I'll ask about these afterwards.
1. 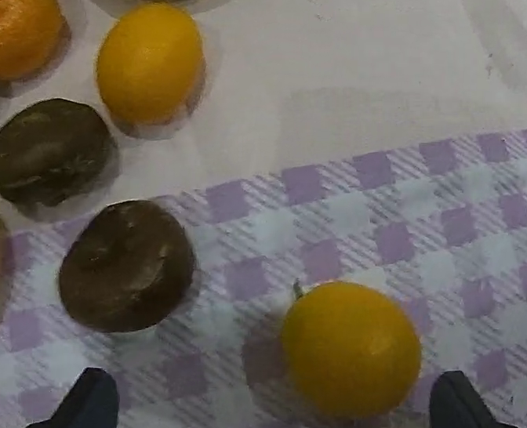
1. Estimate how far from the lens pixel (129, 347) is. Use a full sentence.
Seen from the camera, pixel (129, 347) lies at a depth of 14.3 cm.
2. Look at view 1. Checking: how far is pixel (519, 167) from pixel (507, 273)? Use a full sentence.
A straight line from pixel (519, 167) to pixel (507, 273) would be 4.2 cm long.
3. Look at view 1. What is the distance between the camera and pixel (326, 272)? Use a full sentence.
The distance from the camera to pixel (326, 272) is 15.2 cm.
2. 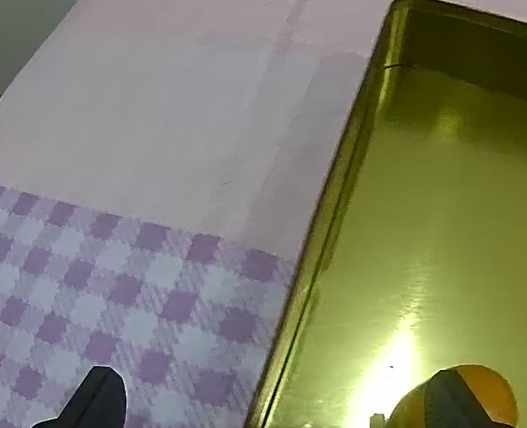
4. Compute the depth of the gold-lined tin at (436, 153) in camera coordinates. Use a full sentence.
The gold-lined tin at (436, 153) appears at a camera distance of 21.3 cm.
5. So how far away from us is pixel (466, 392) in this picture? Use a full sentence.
Pixel (466, 392) is at a depth of 9.4 cm.
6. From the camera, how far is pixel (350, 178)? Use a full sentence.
The camera is separated from pixel (350, 178) by 20.7 cm.
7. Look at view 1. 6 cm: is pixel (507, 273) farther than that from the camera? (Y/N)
Y
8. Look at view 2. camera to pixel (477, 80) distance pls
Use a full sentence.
The camera sees pixel (477, 80) at a depth of 23.1 cm.
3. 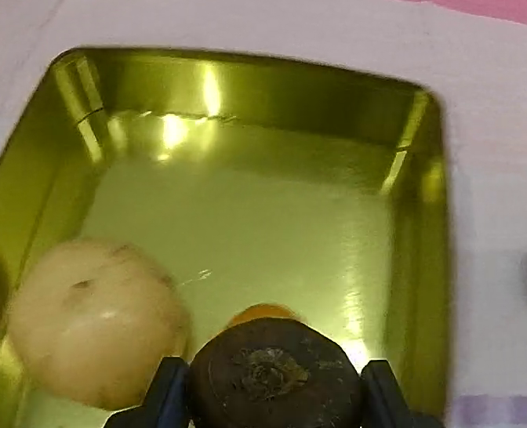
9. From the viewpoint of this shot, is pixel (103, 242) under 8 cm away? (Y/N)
N
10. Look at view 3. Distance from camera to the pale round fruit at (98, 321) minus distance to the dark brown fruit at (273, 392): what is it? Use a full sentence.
The extra depth of the pale round fruit at (98, 321) over the dark brown fruit at (273, 392) is 4.5 cm.
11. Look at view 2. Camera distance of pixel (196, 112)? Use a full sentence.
Pixel (196, 112) sits 23.9 cm from the camera.
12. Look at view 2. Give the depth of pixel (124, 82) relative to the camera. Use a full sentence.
Pixel (124, 82) appears at a camera distance of 25.7 cm.
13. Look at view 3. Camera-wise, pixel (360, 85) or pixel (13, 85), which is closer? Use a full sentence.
Out of pixel (360, 85) and pixel (13, 85), closest to the camera is pixel (360, 85).
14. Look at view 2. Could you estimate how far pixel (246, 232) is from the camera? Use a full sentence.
Pixel (246, 232) appears at a camera distance of 20.2 cm.
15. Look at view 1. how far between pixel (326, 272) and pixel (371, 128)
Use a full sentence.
The direct distance between pixel (326, 272) and pixel (371, 128) works out to 5.4 cm.
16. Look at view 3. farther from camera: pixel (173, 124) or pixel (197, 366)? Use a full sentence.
Out of pixel (173, 124) and pixel (197, 366), the one further from the camera is pixel (173, 124).
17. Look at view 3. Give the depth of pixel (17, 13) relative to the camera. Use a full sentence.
From where the picture was taken, pixel (17, 13) is about 28.6 cm away.
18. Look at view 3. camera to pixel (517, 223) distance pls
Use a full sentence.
The image puts pixel (517, 223) at a depth of 21.3 cm.
